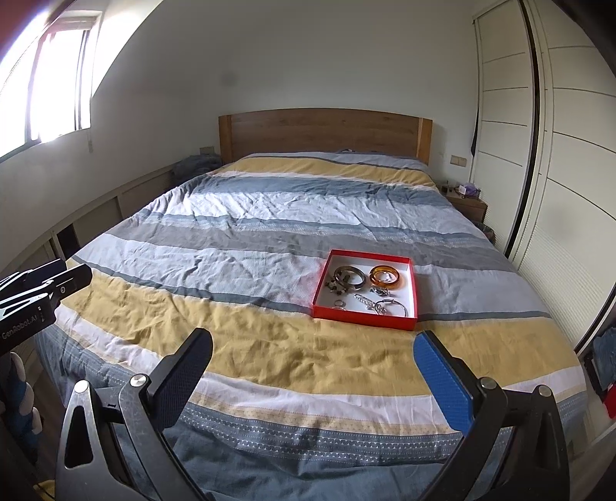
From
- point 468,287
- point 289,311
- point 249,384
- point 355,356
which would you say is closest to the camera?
point 249,384

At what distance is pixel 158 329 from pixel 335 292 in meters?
0.396

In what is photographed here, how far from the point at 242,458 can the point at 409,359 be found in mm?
310

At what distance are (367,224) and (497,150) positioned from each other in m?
1.529

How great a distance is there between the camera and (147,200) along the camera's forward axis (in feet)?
5.271

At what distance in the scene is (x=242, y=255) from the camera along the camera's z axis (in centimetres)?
64.0

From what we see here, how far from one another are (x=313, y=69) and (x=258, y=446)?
2.252 meters

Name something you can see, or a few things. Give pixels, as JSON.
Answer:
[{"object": "amber bangle", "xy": [385, 277]}, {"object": "red tray", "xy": [410, 292]}]

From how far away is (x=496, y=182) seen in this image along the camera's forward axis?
138.8 cm

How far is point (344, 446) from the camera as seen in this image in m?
0.248

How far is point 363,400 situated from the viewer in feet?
1.009

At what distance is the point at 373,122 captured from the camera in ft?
5.434

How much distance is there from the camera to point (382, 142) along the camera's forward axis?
1.731 metres

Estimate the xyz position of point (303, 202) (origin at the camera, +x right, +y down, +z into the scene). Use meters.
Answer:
(-0.043, -0.266, 1.039)

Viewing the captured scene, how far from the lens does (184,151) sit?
6.349 feet

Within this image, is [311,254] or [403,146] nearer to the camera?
[311,254]

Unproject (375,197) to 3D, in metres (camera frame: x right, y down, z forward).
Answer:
(0.309, -0.326, 1.128)

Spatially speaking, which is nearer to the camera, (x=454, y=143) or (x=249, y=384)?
(x=249, y=384)
